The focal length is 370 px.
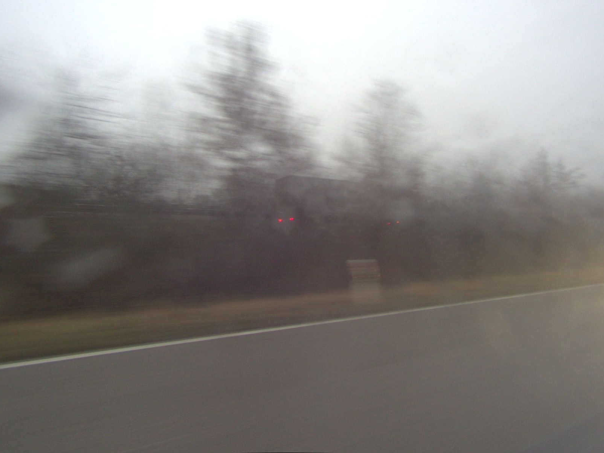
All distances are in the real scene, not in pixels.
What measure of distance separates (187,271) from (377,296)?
4.90m

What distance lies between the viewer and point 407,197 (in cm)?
1440

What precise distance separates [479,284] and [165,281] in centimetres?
892

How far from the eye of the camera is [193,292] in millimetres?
9997

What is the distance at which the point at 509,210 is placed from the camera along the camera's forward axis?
20.4 m

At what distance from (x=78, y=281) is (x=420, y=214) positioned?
11.9 metres

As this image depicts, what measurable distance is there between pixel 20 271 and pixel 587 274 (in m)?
16.8

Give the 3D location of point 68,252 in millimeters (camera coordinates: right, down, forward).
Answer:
(-5247, 568, 8159)

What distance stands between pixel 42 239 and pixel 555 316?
10.8 metres

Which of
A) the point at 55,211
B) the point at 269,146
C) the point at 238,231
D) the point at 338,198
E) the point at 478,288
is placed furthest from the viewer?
the point at 338,198

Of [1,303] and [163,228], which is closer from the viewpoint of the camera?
[1,303]

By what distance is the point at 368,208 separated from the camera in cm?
1433

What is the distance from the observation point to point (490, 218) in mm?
17456

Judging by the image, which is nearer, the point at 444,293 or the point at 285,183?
the point at 444,293

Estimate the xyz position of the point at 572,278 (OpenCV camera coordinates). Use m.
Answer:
(8.76, 1.63, 12.37)

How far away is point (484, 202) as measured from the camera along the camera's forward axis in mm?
16600

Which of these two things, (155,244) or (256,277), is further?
(256,277)

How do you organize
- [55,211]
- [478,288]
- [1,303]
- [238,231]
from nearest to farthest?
[1,303] < [55,211] < [478,288] < [238,231]

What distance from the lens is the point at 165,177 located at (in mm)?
11562

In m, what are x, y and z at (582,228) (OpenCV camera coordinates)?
(16.36, 0.11, 22.33)

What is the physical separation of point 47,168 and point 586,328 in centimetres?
1396

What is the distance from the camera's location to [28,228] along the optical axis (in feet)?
27.3

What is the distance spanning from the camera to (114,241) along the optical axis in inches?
369
